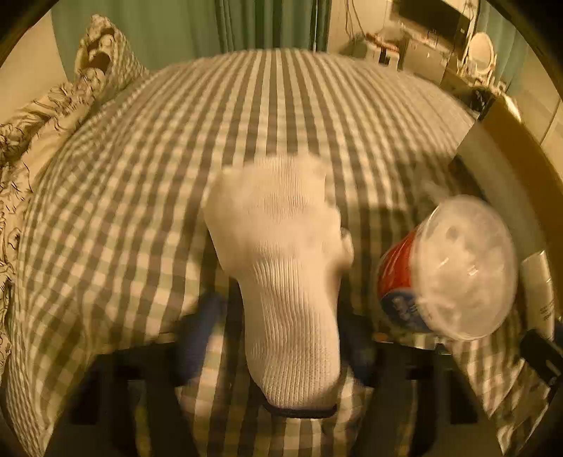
Operator: How much farther than the point at x=138, y=300 is the point at x=374, y=124 from the camera?
Robot: 3.4 in
Operator: What depth would a depth sensor at the camera report for the point at x=447, y=296?
Robot: 2.5 in
Operator: Which of these is closer to the viewer: the point at x=300, y=289 or the point at x=219, y=316?
Robot: The point at x=300, y=289
Operator: Roughly how far is the point at x=300, y=289 from the point at x=138, y=300 in the actual scene?
Robot: 3.8 in
Operator: How far away does the point at x=207, y=242 sit from the point where this was shot?
Robot: 5.2 in
Operator: Estimate, in the real 3D scene, the distance from the point at x=207, y=242 to the point at x=374, y=124.
Robot: 8.3 in
